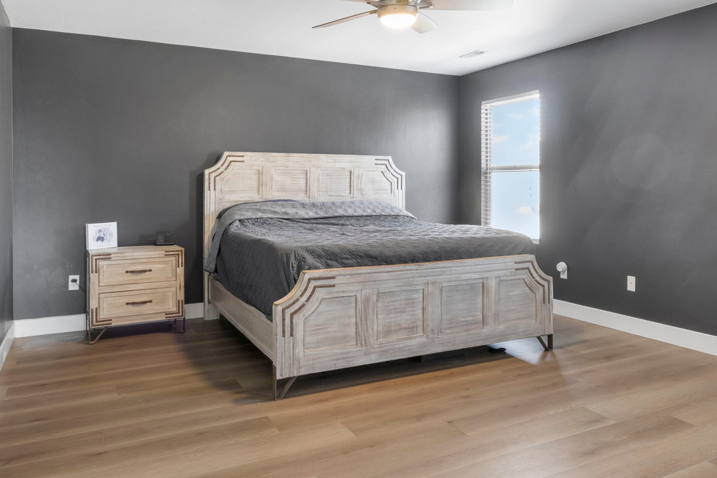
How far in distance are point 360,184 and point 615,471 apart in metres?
3.70

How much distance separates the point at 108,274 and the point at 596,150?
3878 millimetres

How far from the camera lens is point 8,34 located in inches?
158

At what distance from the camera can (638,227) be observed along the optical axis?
4.22 meters

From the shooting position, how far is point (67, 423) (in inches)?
109

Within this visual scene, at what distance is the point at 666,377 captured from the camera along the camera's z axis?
328cm

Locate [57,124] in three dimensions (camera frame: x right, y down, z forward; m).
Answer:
(-2.32, -0.90, 4.44)

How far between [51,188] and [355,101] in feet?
9.02

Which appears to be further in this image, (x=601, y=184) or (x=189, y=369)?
(x=601, y=184)

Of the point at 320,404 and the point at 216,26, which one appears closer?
the point at 320,404

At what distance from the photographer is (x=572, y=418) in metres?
2.72

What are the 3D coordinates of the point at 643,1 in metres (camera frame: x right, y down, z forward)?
(1.87, -1.56, 3.56)

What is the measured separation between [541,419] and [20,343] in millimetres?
3606

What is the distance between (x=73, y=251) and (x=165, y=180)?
885 mm

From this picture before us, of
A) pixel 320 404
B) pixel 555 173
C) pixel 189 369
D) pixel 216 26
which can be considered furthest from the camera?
pixel 555 173

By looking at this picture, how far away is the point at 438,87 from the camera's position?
5990mm

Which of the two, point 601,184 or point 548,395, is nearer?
point 548,395

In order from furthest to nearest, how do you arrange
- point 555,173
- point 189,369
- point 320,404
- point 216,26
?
1. point 555,173
2. point 216,26
3. point 189,369
4. point 320,404

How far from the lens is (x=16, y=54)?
429 cm

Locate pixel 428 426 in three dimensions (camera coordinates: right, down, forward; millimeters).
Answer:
(331, 865, 2677)

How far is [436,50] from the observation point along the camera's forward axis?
4.91 metres

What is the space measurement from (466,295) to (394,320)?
1.71 feet

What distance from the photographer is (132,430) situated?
2.70 m
